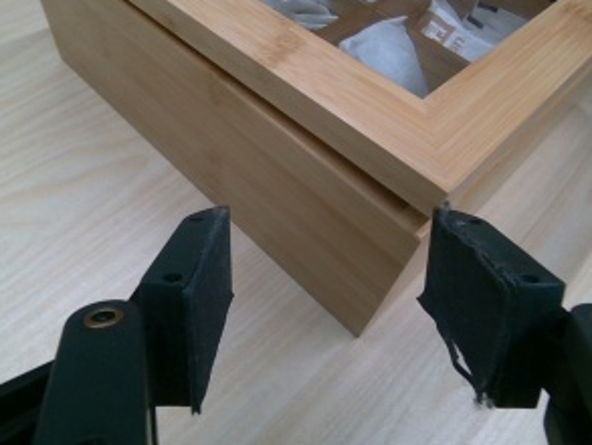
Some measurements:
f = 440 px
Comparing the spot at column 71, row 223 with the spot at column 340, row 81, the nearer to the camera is the spot at column 340, row 81.
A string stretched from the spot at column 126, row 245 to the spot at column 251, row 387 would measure 3.2 inches.
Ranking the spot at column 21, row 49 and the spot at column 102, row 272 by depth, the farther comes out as the spot at column 21, row 49.
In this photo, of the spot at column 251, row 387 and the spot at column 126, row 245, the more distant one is the spot at column 126, row 245.
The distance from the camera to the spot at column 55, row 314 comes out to 6.7 inches.
